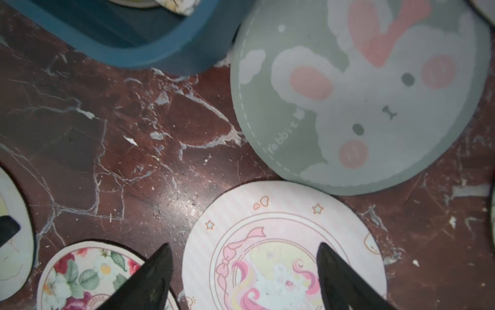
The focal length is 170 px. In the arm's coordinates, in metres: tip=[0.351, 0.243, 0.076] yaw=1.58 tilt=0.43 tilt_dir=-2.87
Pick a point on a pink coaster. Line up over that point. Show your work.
Pink coaster: pixel (280, 214)
Going straight down, the gripper lands at: (251, 210)
Gap right in the image: about 0.025 m
Gap up in the image: about -0.002 m
Image right, in the arm's axes = (cos(yaw), sin(yaw)) = (cos(1.58), sin(1.58)) = (-0.009, 1.000)
Image up, in the arm's axes = (-sin(yaw), cos(yaw)) = (-1.000, -0.009)
Move = gap right * image right + gap up * image up = 0.025 * (-0.009, 1.000) + (-0.002) * (-1.000, -0.009) = (0.002, 0.025) m
New position = tip + move = (0.351, 0.243) + (0.002, 0.025) = (0.353, 0.268) m
Distance to move = sqrt(0.002^2 + 0.025^2) = 0.025 m
Already lined up (within 0.02 m)? 0.025 >= 0.02, so no
